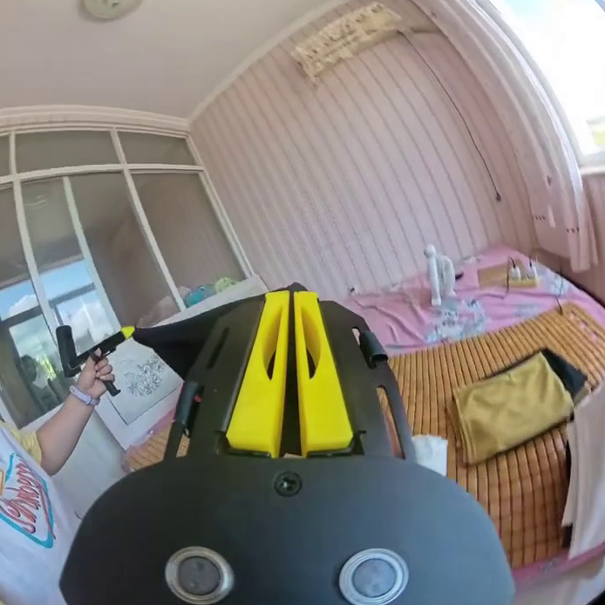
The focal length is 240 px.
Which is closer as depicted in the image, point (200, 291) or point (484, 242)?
point (484, 242)

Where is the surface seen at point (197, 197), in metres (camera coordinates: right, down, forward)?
(-1.130, -1.130, 2.329)

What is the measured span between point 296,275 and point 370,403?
7.638 ft

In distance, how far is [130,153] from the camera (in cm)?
171.6

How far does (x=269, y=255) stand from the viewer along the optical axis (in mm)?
2423

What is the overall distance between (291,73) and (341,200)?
1.298 meters

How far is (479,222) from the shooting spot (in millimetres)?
1496

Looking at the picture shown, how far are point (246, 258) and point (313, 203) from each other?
37.58 inches

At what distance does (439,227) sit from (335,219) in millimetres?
866

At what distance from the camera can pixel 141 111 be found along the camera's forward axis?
5.547 ft

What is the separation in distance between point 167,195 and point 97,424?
2.085m

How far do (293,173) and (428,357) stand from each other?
6.070 feet

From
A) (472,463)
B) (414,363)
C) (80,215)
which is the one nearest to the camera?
(472,463)

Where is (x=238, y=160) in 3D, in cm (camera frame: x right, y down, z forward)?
(-63.7, -142.7, 215.5)

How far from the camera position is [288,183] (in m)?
2.048

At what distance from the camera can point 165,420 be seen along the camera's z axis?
125.9 cm

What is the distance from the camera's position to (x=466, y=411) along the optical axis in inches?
20.90

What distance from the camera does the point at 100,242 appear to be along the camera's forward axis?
4.872 ft

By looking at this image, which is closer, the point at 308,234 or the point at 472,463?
the point at 472,463

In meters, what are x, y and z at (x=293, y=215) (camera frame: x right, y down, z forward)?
(-0.081, -0.798, 2.157)

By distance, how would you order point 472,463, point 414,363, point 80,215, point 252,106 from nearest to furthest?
point 472,463 → point 414,363 → point 80,215 → point 252,106

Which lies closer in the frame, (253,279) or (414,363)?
(414,363)

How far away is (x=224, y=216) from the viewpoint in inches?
95.99
